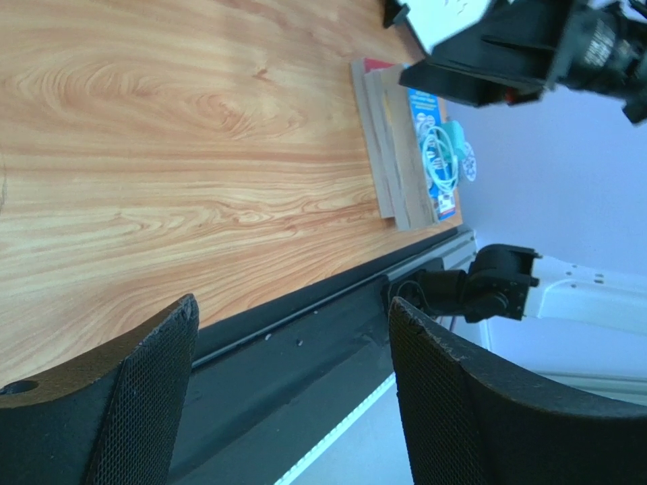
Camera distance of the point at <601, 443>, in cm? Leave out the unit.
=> 4.9
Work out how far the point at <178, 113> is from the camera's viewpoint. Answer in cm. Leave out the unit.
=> 32.0
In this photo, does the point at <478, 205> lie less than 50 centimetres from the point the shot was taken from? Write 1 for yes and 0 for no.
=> 0
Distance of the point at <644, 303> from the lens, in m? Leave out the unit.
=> 0.470
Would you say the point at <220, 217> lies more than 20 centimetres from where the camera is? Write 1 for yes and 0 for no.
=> 1
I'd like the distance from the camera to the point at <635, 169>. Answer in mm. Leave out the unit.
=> 712
